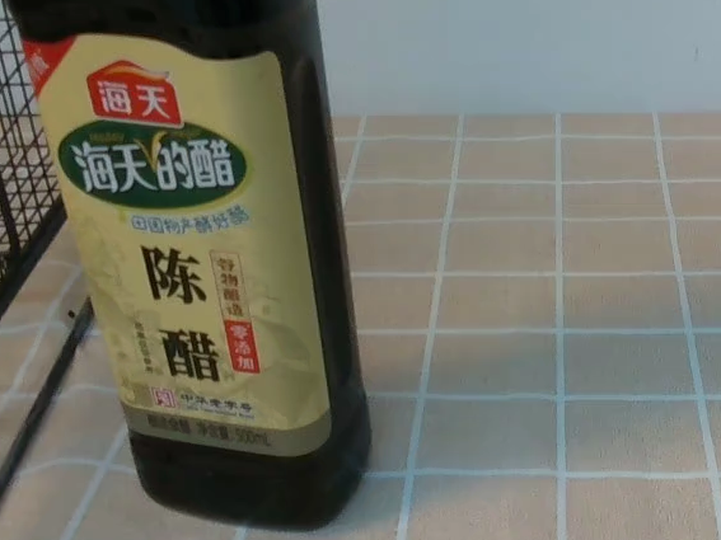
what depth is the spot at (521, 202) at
19.5 inches.
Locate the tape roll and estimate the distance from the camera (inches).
Not in frame.
